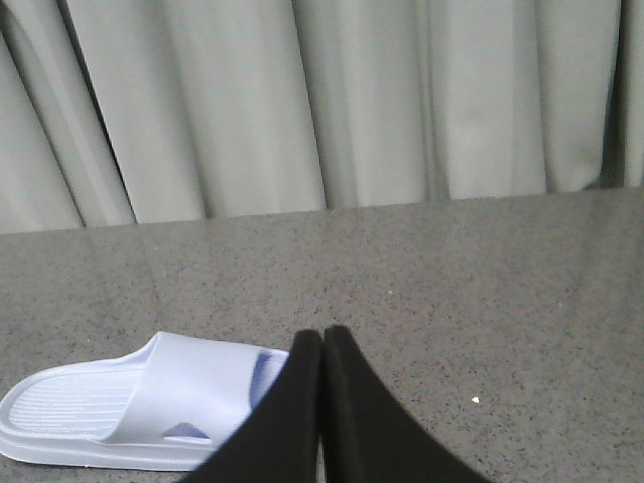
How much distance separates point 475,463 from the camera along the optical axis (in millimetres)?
322

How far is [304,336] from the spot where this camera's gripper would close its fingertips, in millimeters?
13

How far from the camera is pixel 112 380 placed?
0.388 metres

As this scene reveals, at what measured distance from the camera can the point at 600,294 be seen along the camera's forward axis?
18.08 inches

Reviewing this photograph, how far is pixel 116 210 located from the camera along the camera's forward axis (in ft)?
2.230

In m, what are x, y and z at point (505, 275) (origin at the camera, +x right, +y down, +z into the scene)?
(0.182, 0.045, 0.499)

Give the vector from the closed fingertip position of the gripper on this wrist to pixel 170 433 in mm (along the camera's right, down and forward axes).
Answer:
(-103, 102, 210)

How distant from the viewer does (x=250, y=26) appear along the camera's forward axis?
566mm

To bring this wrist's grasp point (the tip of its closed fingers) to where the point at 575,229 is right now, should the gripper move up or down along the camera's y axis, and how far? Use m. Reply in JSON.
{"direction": "up", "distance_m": 0.033}

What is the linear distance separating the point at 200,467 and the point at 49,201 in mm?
711

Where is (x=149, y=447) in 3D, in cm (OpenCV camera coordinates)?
(-11.8, 14.4, 33.1)

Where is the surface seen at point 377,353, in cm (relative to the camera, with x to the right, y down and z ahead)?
(4.4, 10.4, 41.8)

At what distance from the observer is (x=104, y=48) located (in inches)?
22.56

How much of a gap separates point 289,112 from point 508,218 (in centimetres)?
29.8

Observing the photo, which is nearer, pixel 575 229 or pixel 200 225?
pixel 575 229

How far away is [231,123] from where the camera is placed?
0.642m

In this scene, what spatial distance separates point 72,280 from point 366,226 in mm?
350

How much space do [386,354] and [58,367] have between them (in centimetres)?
26.9

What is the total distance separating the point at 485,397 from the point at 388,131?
0.362 metres

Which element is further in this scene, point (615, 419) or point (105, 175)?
point (105, 175)

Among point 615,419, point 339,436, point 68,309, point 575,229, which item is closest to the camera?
point 339,436

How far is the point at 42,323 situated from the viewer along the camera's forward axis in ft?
1.646

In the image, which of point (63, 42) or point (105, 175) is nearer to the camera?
point (63, 42)

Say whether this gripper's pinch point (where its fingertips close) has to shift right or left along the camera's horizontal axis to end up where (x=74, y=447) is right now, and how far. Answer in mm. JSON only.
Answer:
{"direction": "left", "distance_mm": 172}

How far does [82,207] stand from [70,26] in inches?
9.39

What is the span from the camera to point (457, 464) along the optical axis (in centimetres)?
6.4

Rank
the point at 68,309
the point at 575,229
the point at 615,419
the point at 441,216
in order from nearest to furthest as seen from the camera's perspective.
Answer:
the point at 615,419, the point at 68,309, the point at 575,229, the point at 441,216
